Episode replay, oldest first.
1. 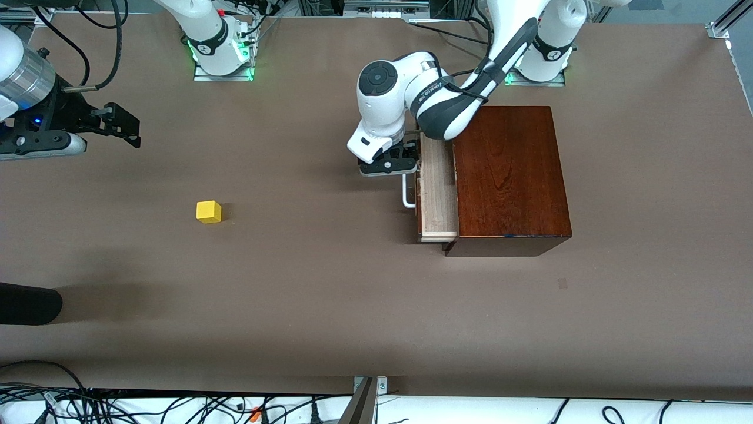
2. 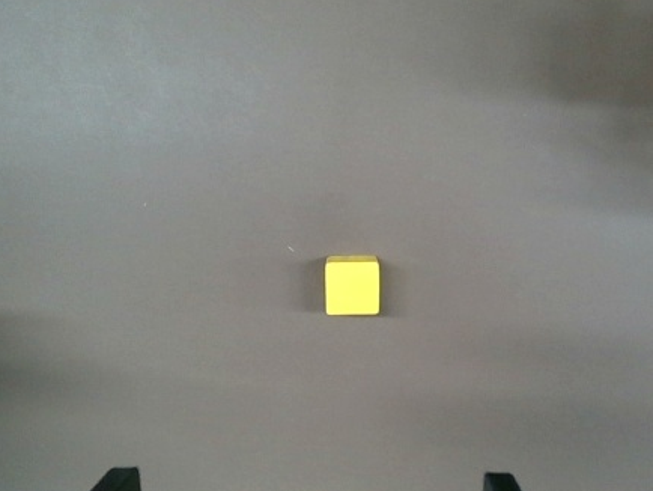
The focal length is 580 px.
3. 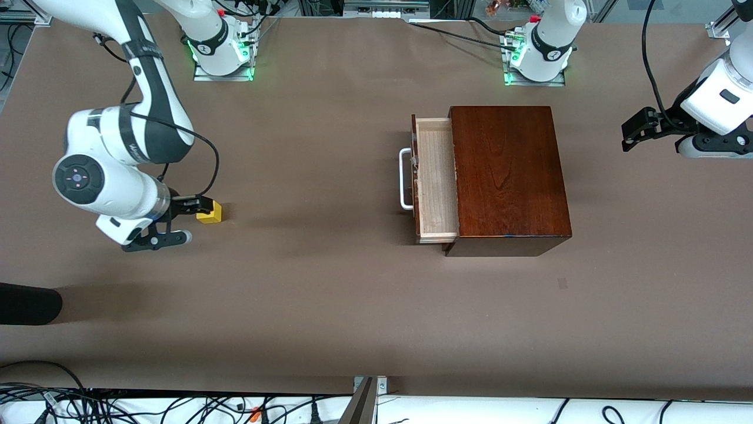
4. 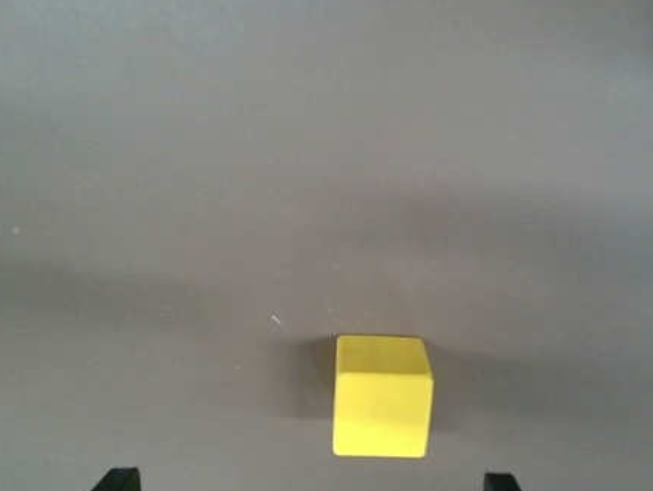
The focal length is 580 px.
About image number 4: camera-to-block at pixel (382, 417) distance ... 11.6 in.
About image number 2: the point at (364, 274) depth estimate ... 21.1 in.
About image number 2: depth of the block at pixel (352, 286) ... 21.1 in.
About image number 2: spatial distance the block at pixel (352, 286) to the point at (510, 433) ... 9.5 in.
